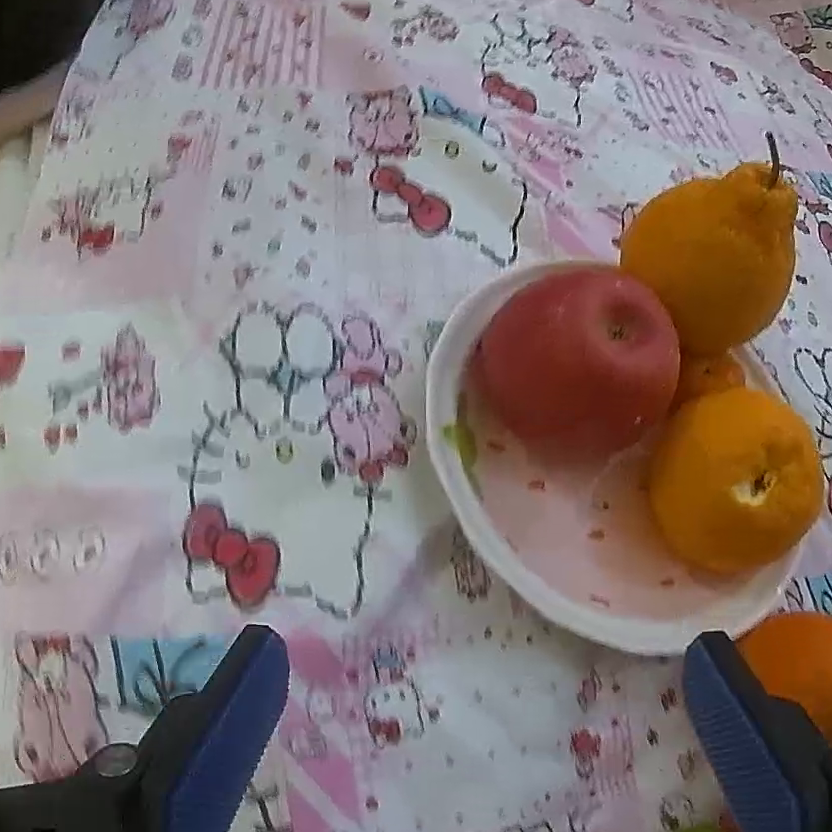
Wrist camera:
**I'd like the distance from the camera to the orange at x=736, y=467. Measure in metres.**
0.230 metres

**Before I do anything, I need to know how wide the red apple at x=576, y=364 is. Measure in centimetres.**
8.4 centimetres

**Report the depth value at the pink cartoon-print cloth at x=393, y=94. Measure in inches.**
13.2 inches

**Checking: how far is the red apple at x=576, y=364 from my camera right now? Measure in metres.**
0.229 metres

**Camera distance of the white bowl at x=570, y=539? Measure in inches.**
10.5 inches

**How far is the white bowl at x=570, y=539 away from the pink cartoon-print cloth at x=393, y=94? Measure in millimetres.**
297 millimetres

